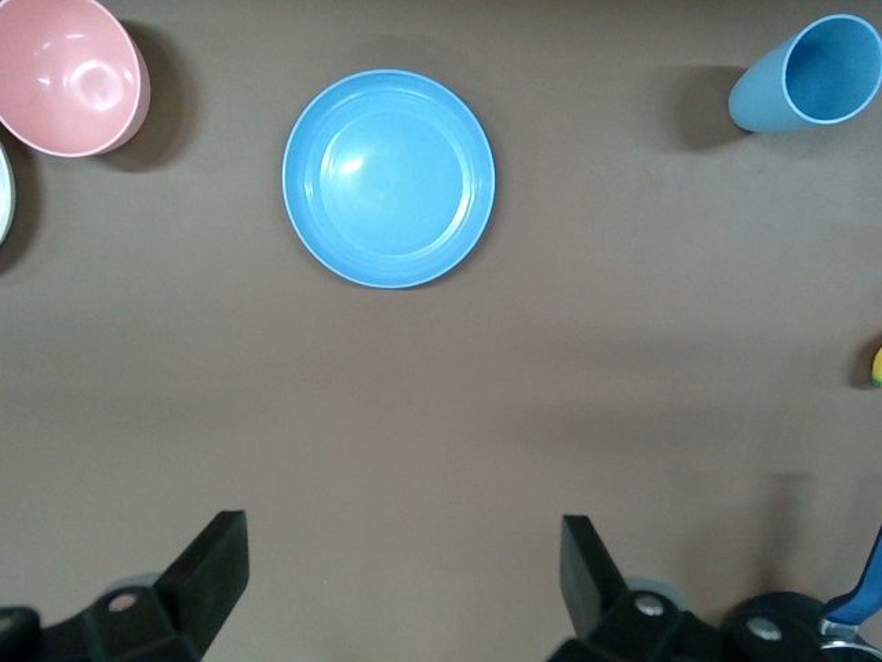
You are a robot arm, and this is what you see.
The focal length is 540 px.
Is the blue dish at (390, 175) to the gripper's left or to its right? -> Left
How much reach is still needed along the approach axis to get level with the blue dish? Measure in centimetres. -> 37.2 cm
How far is the blue dish from the tool's pointing line, up or down, in the wrist camera image? Measure in centimetres. -> 16.9 cm up
